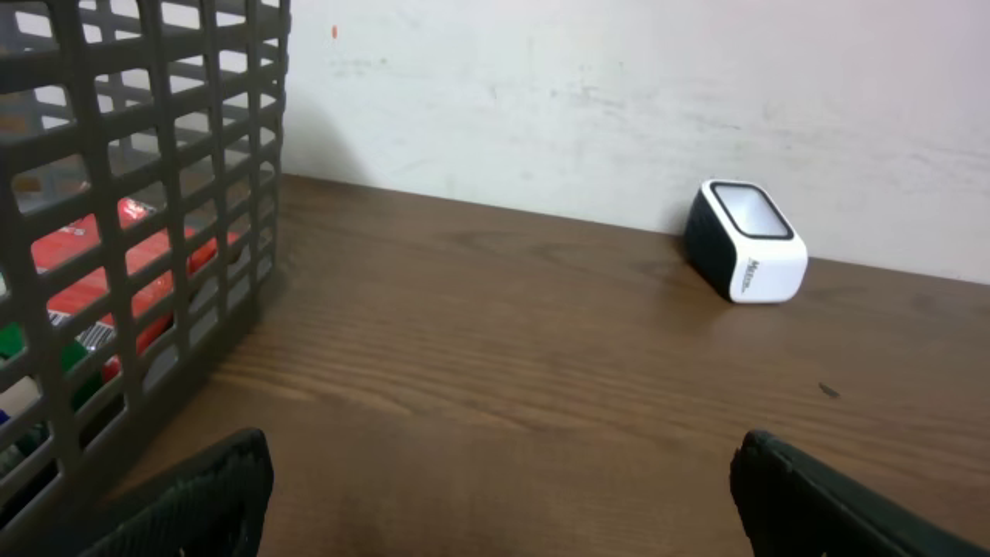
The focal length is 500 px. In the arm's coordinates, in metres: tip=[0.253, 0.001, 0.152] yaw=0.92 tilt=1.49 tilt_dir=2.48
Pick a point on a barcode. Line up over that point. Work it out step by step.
Barcode: at (98, 333)
Going straight down, the gripper lands: below the image
Gap right in the image ≈ -0.156 m
Gap up in the image ≈ 0.102 m
Image right, in the arm's axes = (cos(yaw), sin(yaw)) = (cos(0.92), sin(0.92)) = (0.606, 0.796)
Image up, in the arm's axes = (-sin(yaw), cos(yaw)) = (-0.796, 0.606)
Move = gap right · image right + gap up · image up = -0.156 · (0.606, 0.796) + 0.102 · (-0.796, 0.606) = (-0.176, -0.062) m
Goal = tip + move = (0.253, 0.001) + (-0.176, -0.062) = (0.077, -0.061) m
Distance to move = √((-0.176)² + (-0.062)²) = 0.187 m
Lined up before the move (within 0.02 m)? 0.187 ≥ 0.02, so no
